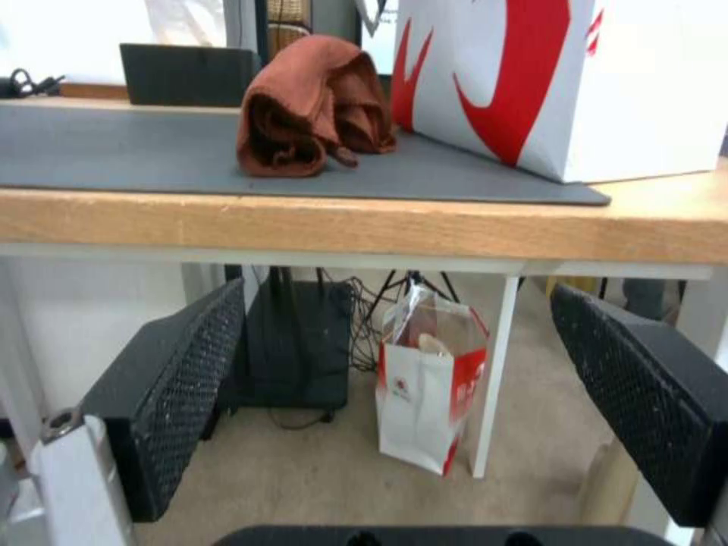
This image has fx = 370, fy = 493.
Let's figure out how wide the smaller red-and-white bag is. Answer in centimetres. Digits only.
28.7
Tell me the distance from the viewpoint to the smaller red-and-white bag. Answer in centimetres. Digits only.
100.7
